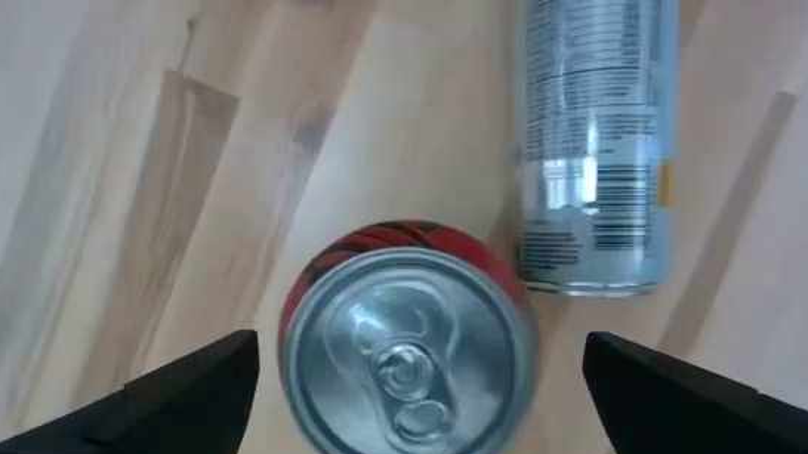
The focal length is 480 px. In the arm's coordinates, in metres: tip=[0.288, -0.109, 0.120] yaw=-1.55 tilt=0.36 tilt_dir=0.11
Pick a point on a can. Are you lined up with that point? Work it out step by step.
Can: at (598, 45)
Going straight down, the gripper lands at: (421, 354)
Offset right in the image ≈ 0.062 m
Offset up in the image ≈ 0.095 m
Image right, in the arm's axes = (cos(yaw), sin(yaw)) = (cos(-1.55), sin(-1.55)) = (0.021, -1.000)
Image up, in the arm's axes = (-sin(yaw), cos(yaw)) = (1.000, 0.021)
Move = offset right · image right + offset up · image up = 0.062 · (0.021, -1.000) + 0.095 · (1.000, 0.021) = (0.096, -0.060) m
Goal = tip + move = (0.288, -0.109) + (0.096, -0.060) = (0.384, -0.169) m
Distance to move = √(0.096² + (-0.060)²) = 0.113 m
Lined up (within 0.02 m)? 0.113 ≥ 0.02, so no
